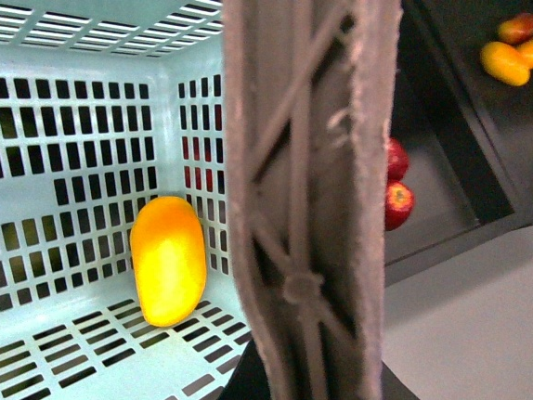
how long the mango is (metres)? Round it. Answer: about 0.11 metres
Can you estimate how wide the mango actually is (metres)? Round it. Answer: about 0.06 metres
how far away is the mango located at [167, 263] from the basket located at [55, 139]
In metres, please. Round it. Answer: about 0.13 metres
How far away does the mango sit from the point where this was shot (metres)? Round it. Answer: about 0.29 metres
